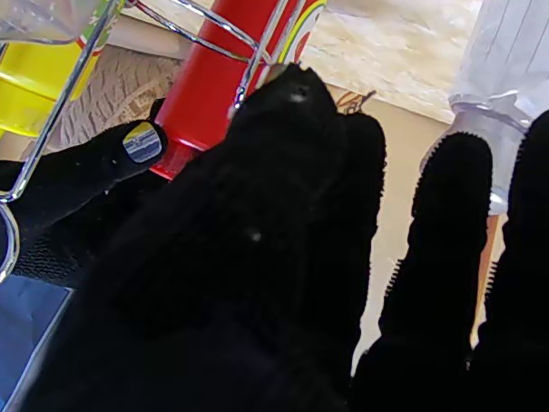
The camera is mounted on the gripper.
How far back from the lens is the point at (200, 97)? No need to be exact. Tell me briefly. Approximately 22 cm.
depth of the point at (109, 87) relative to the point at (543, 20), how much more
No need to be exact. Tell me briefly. 51 cm more distance.
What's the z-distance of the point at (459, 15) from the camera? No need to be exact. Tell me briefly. Somewhere near 23 cm.
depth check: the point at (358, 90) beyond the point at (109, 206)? Yes
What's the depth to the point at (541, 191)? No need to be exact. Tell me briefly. 10 cm, roughly.
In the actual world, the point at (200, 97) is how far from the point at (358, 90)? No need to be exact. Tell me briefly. My estimate is 27 cm.
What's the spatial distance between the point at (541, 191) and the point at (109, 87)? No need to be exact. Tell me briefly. Best guess: 63 cm.
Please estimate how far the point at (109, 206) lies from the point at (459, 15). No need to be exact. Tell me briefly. About 19 cm apart.
